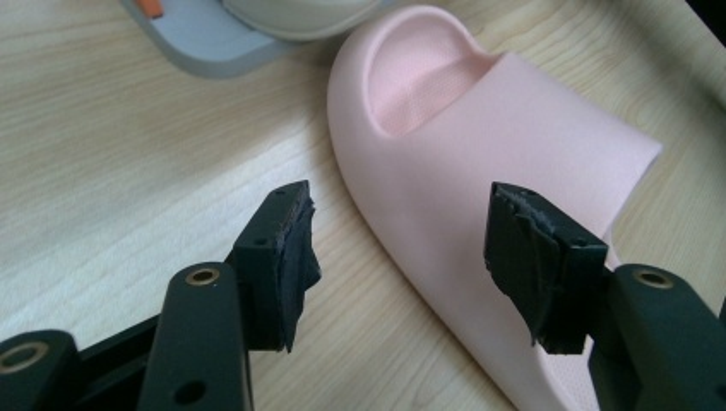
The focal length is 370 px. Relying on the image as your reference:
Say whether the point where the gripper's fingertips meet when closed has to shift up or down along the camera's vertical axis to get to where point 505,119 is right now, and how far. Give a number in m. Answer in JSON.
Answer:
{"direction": "up", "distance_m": 0.037}

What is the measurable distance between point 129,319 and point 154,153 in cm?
6.5

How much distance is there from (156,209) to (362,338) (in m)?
0.097

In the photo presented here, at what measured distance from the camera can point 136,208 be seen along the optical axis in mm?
141

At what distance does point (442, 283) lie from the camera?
153 millimetres

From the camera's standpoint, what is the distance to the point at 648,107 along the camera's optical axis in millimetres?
312

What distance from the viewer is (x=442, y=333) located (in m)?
0.171

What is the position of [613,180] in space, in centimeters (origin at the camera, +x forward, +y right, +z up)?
(12.9, 8.8, 0.9)

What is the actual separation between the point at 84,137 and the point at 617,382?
0.181 metres

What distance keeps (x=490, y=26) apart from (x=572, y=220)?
0.765 feet

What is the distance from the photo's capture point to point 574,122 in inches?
5.72

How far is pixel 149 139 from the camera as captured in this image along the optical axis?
152 mm

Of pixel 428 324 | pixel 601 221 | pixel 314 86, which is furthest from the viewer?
pixel 314 86

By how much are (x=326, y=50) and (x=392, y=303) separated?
0.137m

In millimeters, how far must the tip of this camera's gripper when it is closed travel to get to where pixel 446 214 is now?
38

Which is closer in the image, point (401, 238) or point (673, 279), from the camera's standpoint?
point (673, 279)

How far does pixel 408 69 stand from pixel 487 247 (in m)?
0.115

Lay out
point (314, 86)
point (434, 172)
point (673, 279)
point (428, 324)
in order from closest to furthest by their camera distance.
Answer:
point (673, 279) → point (434, 172) → point (428, 324) → point (314, 86)

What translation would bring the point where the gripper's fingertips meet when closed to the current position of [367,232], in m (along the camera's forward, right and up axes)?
(0.063, -0.008, -0.010)

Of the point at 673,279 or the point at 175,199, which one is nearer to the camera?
the point at 673,279

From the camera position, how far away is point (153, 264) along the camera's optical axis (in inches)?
5.38

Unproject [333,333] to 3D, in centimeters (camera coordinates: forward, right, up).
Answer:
(15.3, -1.2, -5.2)

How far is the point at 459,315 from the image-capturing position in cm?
15.5

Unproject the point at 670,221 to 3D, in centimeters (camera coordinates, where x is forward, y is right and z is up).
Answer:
(26.8, 22.4, -1.2)

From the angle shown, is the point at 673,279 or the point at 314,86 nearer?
the point at 673,279

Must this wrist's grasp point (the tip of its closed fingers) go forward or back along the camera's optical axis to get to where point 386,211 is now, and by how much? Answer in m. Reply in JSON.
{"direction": "forward", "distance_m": 0.047}

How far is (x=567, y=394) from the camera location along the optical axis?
15.0 cm
